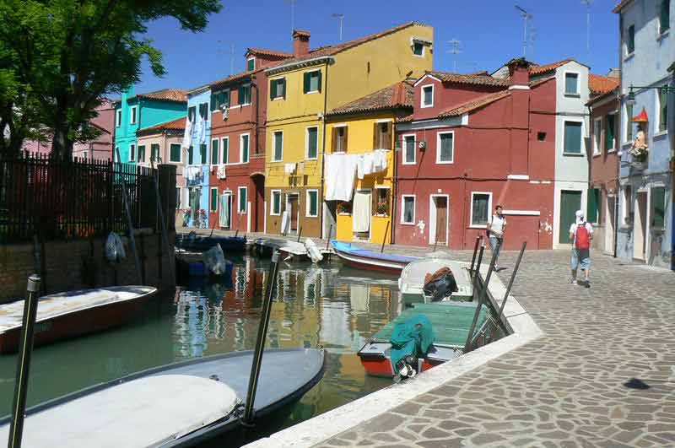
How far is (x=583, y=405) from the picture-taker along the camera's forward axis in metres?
5.66

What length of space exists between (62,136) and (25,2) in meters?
2.90

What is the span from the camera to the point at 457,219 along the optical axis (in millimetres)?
29875

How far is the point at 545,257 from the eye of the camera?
24.6m

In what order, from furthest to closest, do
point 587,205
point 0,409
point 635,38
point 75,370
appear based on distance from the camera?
point 587,205 > point 635,38 > point 75,370 > point 0,409

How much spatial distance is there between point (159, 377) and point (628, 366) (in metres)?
4.79

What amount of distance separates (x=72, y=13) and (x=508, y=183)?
2022cm

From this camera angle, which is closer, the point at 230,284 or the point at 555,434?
the point at 555,434

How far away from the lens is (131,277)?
1656 cm

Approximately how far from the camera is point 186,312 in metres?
15.9

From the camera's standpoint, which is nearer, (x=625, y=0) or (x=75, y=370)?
(x=75, y=370)

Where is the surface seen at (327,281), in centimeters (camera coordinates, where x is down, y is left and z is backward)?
(189, 32, -2258)

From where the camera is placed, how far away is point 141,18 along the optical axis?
1620cm

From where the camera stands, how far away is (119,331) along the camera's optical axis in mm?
12977

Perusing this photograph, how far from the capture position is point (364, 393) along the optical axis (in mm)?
8977

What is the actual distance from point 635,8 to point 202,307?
16.8m

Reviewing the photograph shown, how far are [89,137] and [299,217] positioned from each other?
19.6 metres

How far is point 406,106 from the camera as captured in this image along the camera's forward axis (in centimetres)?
3241

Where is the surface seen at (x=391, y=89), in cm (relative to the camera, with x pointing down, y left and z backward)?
(-703, -279, -3562)

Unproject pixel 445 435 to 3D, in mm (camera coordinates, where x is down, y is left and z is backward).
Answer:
(1495, -759, -4828)

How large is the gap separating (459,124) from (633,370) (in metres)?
23.6

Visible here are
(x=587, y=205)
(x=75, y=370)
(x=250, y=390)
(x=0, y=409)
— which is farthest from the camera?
(x=587, y=205)

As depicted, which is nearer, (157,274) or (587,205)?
(157,274)
